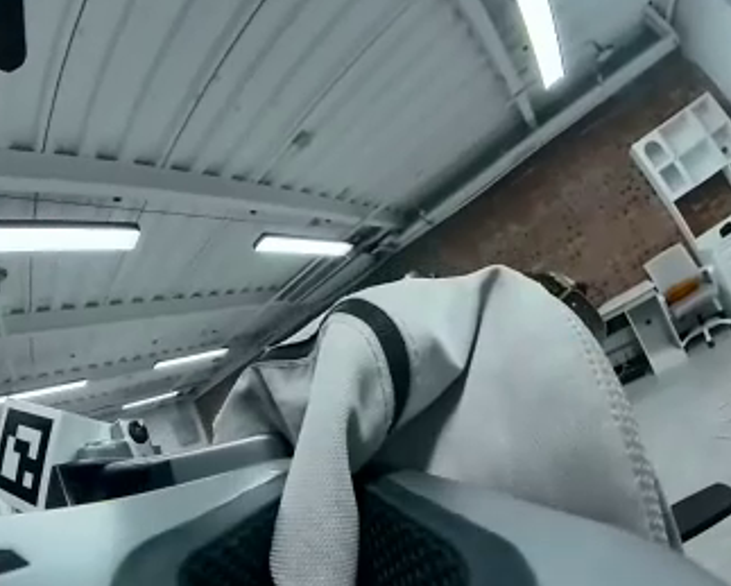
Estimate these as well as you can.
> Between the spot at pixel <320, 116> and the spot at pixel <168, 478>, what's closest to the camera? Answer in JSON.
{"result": "spot at pixel <168, 478>"}
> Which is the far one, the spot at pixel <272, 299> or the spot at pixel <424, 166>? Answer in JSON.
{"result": "spot at pixel <272, 299>"}
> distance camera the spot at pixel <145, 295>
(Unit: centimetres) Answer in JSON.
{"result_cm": 335}
